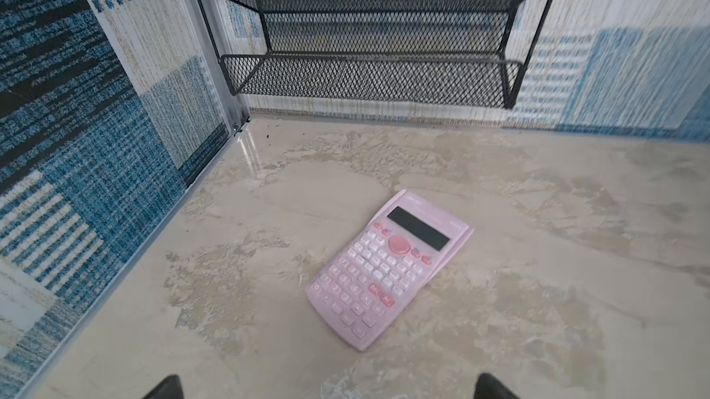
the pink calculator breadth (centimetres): 7.5
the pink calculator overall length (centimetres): 15.1
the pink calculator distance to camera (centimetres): 25.9
